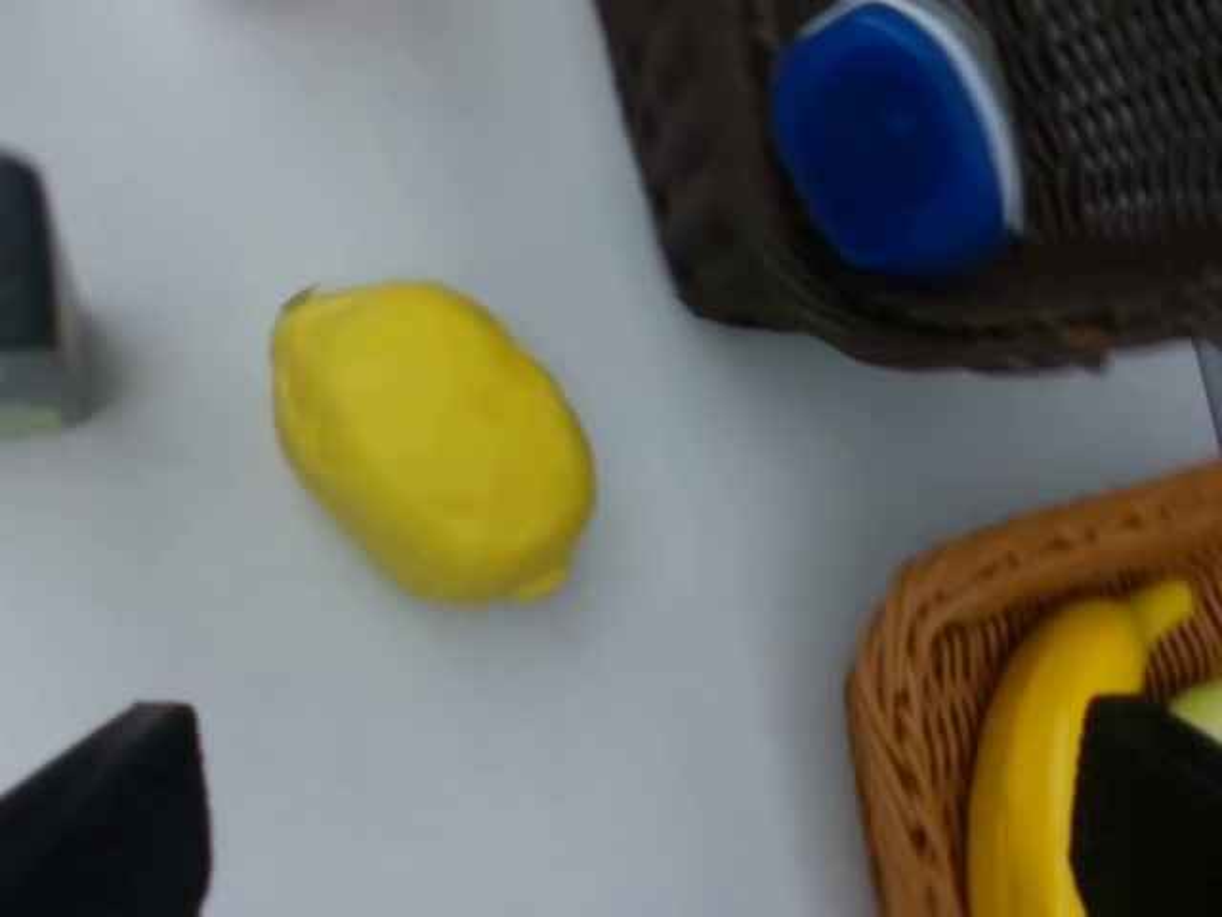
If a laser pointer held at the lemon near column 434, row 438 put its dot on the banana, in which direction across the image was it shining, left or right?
Right

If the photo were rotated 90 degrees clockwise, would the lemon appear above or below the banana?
Above

